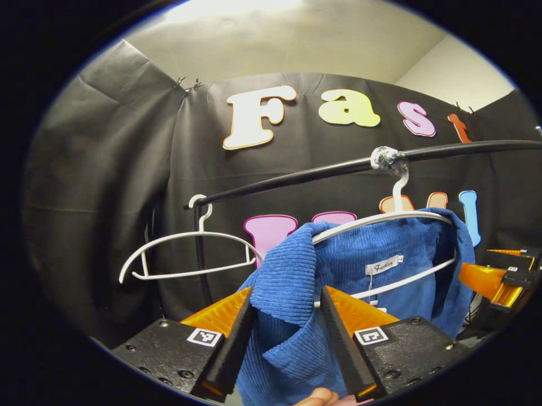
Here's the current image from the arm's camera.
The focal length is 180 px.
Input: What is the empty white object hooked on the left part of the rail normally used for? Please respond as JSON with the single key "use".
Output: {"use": "hanging clothes"}
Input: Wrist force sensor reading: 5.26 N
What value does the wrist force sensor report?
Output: The wrist force sensor reports 5.26 N.
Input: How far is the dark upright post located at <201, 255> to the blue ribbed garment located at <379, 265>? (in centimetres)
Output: 33.7
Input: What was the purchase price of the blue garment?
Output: The price of the blue garment cannot be determined from the photo.
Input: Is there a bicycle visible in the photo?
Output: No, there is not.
